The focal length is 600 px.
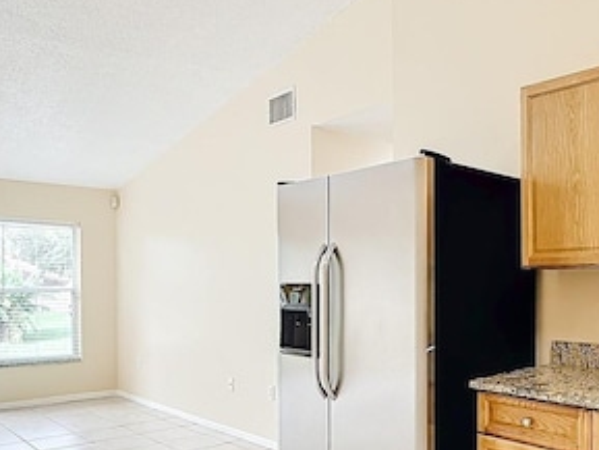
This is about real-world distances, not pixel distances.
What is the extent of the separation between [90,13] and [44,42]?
458 millimetres

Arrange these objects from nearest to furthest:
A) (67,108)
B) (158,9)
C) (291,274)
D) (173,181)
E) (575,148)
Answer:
(575,148) < (291,274) < (158,9) < (67,108) < (173,181)

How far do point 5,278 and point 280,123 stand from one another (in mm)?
3768

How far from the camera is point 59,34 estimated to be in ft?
13.1

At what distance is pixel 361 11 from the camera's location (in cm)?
397

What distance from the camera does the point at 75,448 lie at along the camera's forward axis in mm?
4838

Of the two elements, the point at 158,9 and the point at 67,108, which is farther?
the point at 67,108

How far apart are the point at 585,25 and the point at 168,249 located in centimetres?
445

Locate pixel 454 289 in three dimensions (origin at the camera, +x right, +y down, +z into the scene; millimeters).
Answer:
(618, 258, 2320)

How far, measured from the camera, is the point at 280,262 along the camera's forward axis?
295 centimetres

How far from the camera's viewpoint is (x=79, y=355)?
22.6 feet

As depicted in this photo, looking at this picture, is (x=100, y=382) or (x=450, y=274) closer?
(x=450, y=274)

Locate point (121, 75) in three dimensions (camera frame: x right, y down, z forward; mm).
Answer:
(-1276, -1067, 4621)

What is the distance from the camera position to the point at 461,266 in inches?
92.3

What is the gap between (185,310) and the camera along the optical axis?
18.9 feet

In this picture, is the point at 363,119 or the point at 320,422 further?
the point at 363,119

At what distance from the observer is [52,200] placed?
22.5ft

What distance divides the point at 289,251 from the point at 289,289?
0.18 meters

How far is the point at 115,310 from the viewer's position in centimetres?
715

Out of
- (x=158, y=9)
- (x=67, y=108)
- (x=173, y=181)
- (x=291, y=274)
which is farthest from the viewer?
(x=173, y=181)

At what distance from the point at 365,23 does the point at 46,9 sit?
190cm

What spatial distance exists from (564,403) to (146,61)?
3626 mm

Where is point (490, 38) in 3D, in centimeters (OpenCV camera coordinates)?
(95, -91, 298)
